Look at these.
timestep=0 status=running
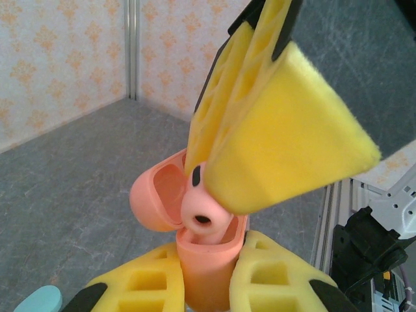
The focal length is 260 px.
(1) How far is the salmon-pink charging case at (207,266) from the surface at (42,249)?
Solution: 0.462 m
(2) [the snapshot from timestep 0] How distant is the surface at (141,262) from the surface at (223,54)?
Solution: 0.083 m
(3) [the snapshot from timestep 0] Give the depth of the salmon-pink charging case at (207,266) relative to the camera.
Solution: 0.072 m
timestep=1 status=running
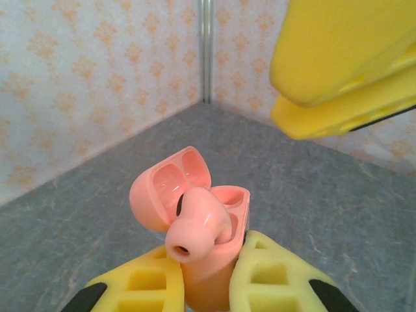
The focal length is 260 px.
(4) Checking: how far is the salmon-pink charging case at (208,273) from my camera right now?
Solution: 0.072 m
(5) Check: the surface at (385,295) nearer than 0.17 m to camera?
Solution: No
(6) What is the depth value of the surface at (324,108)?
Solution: 0.093 m
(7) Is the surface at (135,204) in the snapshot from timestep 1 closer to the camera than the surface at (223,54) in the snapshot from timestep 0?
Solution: Yes
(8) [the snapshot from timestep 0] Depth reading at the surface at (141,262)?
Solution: 0.073 m
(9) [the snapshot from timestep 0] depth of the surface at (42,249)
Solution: 0.424 m
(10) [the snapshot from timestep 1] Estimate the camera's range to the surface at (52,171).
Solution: 0.620 m
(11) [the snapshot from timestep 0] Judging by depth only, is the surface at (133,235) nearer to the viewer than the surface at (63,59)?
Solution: Yes
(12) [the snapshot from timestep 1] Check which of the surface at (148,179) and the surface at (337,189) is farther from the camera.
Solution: The surface at (337,189)
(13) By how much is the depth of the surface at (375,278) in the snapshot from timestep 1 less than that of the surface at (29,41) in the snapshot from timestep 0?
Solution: 0.149 m
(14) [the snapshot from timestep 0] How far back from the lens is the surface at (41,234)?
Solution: 0.444 m
